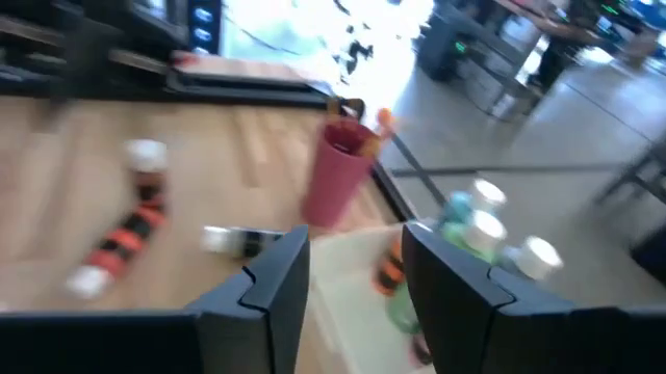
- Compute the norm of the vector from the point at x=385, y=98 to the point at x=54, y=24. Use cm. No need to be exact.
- 270 centimetres
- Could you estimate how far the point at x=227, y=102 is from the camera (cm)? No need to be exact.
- 59 centimetres
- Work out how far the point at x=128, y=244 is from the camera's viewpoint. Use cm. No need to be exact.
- 33 centimetres
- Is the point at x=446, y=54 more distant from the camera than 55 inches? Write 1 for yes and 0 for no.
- 1
